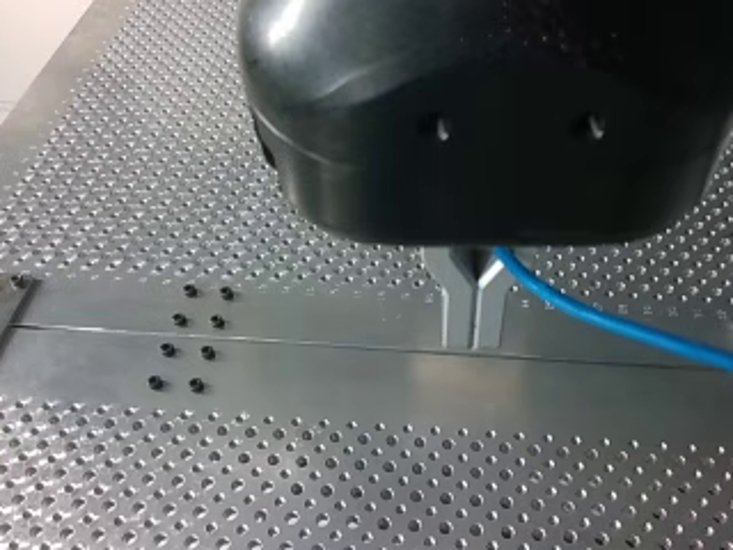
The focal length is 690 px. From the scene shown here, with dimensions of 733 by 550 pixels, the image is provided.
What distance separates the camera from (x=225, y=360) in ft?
1.77

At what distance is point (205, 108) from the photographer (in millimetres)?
763

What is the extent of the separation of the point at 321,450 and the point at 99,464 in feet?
0.49

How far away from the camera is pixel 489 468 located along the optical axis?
1.539 ft

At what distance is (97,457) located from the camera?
1.608 ft

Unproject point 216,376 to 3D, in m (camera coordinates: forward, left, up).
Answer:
(0.530, 0.112, -0.077)

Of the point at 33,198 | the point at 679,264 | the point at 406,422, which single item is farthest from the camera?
the point at 33,198

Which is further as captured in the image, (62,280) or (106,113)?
(106,113)

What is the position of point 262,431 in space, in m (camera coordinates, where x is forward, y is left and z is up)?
(0.497, 0.073, -0.111)

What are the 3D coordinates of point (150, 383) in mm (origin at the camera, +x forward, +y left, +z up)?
(525, 158, -80)

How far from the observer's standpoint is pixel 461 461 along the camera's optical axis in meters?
0.47

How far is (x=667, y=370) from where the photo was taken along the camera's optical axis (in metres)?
0.52

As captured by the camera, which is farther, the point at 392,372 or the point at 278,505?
the point at 392,372

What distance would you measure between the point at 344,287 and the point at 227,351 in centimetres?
10.9

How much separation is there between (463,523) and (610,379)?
0.533ft

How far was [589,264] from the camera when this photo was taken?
59.3 centimetres

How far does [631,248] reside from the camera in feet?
1.98

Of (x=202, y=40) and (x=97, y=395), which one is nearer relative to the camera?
(x=97, y=395)

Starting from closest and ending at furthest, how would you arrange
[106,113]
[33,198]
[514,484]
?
1. [514,484]
2. [33,198]
3. [106,113]

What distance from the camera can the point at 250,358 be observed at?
21.25 inches

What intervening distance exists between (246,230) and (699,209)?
0.42 m

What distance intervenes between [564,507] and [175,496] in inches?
10.11

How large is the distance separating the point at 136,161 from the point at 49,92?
0.17 meters
